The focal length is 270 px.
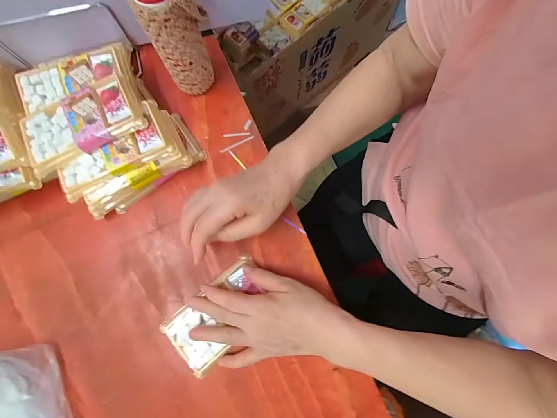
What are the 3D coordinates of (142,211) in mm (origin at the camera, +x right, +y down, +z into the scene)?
(-182, 3, 356)

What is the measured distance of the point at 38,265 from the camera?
1.115 feet

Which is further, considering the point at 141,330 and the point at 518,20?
the point at 141,330

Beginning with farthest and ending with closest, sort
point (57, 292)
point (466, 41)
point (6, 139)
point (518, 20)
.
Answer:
point (57, 292) → point (6, 139) → point (466, 41) → point (518, 20)

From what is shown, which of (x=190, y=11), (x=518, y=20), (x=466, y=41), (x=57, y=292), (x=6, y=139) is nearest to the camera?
(x=518, y=20)

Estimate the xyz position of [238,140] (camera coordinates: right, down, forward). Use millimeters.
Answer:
(-56, -97, 376)

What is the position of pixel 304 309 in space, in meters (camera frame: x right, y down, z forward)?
(0.028, 0.107, 0.283)

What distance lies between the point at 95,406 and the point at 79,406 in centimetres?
1.7

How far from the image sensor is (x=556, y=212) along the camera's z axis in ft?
0.544

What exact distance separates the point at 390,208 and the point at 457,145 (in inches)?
6.32

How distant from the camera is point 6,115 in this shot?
1.079 feet

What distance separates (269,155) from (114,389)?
1.098ft

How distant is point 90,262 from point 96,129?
0.172 metres

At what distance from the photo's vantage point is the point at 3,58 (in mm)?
354

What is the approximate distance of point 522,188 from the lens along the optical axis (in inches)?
7.10

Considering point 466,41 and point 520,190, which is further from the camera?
point 466,41

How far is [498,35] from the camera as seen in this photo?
179 millimetres

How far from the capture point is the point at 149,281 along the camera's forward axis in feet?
1.132

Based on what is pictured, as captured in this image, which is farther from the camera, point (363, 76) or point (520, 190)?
point (363, 76)

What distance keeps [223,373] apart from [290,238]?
0.188 meters

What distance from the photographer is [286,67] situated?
1.832ft

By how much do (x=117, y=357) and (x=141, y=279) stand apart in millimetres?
94

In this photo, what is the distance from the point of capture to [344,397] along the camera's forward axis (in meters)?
0.322
